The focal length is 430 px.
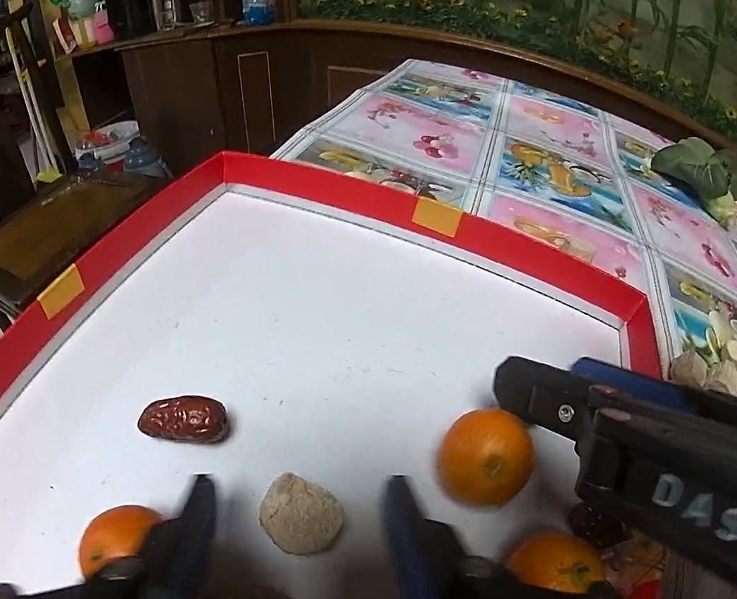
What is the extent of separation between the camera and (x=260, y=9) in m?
1.159

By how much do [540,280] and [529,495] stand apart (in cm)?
12.1

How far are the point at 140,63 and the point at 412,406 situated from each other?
161.0 cm

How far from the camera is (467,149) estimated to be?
0.377 meters

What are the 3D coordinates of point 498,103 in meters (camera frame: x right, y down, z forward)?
(0.172, -0.254, 0.502)

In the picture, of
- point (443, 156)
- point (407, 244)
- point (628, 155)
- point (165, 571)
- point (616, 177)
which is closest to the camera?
point (165, 571)

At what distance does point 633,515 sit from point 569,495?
89 millimetres

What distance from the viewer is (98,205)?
779 millimetres

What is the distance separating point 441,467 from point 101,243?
177 millimetres

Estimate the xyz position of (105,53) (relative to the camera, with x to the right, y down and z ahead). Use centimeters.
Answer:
(-109.8, -118.5, 146.8)

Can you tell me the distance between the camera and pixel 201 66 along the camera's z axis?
1207 mm

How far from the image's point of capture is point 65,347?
162 mm

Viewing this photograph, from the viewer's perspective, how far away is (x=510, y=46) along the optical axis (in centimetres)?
110.3

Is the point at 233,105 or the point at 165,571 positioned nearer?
the point at 165,571

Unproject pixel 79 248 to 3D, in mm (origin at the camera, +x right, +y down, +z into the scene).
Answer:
(-518, -114, 667)

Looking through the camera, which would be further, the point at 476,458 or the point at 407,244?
the point at 407,244

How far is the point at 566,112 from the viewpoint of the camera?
0.502 metres

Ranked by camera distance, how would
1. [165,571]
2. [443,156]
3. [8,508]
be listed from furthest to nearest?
[443,156]
[8,508]
[165,571]

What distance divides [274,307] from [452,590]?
0.483 ft

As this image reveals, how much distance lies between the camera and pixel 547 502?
0.141 metres

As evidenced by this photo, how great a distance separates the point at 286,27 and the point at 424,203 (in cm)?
128.7

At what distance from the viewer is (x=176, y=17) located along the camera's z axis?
4.272 feet

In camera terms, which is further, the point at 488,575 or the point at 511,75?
the point at 511,75
